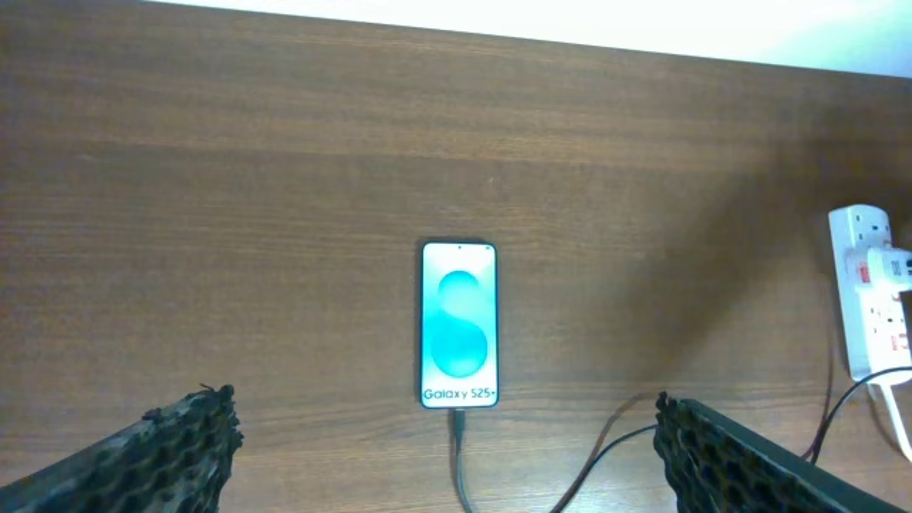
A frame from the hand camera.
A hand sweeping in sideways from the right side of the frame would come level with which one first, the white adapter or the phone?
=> The white adapter
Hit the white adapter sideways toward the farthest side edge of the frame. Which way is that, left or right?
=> Left
